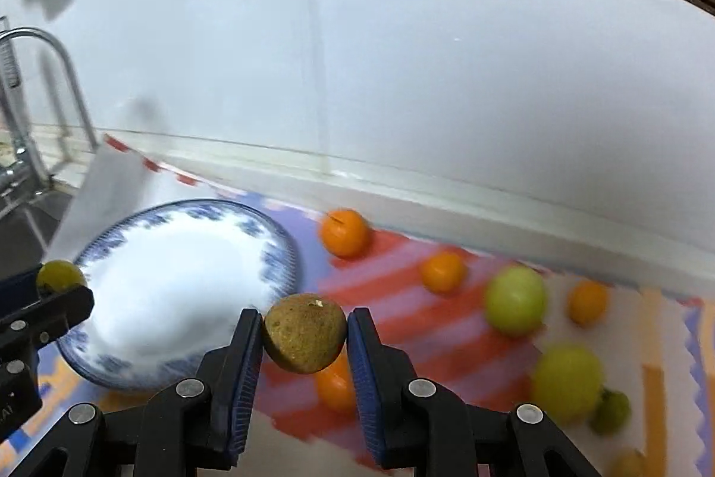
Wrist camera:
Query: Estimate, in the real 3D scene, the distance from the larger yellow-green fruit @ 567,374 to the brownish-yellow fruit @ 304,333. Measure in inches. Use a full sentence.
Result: The segment joining the larger yellow-green fruit @ 567,374 and the brownish-yellow fruit @ 304,333 has a length of 6.4 inches.
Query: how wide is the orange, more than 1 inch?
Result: yes
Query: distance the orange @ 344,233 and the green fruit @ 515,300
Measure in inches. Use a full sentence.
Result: The green fruit @ 515,300 lies at a distance from the orange of about 5.6 inches.
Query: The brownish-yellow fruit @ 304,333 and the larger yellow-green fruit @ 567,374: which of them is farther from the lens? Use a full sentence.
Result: Of the brownish-yellow fruit @ 304,333 and the larger yellow-green fruit @ 567,374, the camera is farther from the larger yellow-green fruit.
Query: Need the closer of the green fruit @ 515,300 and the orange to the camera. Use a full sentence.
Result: Of the green fruit @ 515,300 and the orange, the lower depth value goes to the green fruit.
